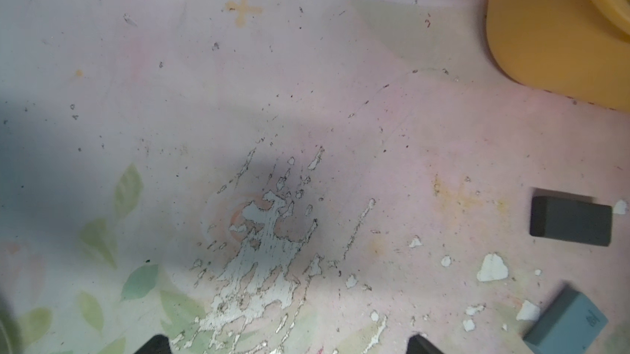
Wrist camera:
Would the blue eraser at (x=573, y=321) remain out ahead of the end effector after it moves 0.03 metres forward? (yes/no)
yes
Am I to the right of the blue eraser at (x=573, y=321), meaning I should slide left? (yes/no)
no
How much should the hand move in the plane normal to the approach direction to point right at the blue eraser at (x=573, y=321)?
right by 0.174 metres, down by 0.048 metres
